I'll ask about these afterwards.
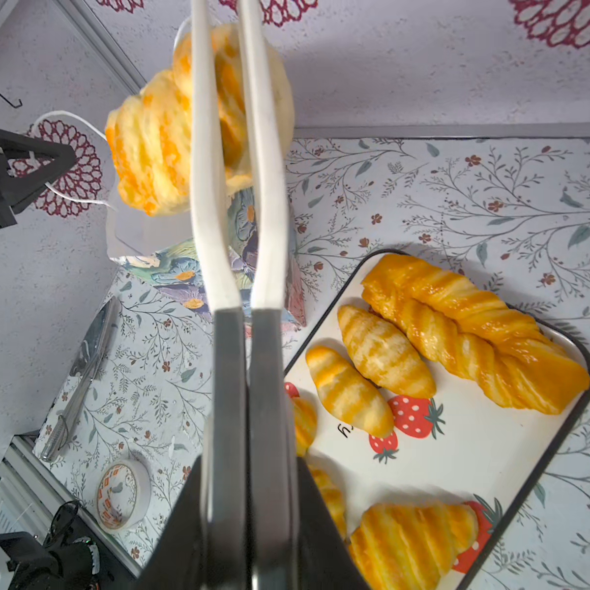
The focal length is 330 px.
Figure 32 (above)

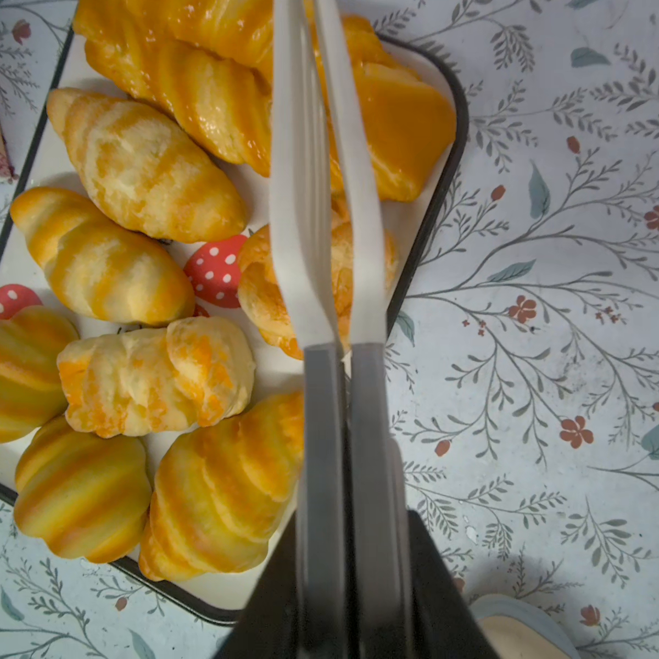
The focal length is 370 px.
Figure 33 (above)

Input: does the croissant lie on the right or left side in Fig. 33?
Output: Left.
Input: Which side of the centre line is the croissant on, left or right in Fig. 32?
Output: Right.
